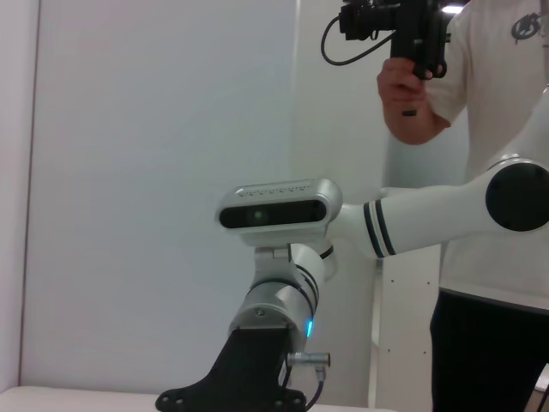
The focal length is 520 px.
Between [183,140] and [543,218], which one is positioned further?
[183,140]

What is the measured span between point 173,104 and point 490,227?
0.493 metres

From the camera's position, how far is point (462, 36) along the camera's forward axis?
98.8 centimetres

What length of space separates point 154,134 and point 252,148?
5.94 inches

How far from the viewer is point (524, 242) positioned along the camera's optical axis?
0.923 metres

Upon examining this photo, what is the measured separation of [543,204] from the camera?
0.484m

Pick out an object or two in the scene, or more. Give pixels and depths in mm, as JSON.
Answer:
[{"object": "person", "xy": [492, 112], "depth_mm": 951}]

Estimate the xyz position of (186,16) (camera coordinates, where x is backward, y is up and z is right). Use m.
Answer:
(-0.795, 0.290, -0.124)

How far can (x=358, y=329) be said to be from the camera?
5.994ft

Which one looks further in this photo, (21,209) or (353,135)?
(353,135)

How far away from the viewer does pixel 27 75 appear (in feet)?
2.568

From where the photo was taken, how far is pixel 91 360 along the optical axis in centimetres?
81.2

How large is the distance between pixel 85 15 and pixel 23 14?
3.38 inches

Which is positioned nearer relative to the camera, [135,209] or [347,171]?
[135,209]

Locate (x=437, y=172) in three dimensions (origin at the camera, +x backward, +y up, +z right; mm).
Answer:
(-2203, 154, 709)

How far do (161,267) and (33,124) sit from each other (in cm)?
29.0

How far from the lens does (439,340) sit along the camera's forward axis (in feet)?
3.533

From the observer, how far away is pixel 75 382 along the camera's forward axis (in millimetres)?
814
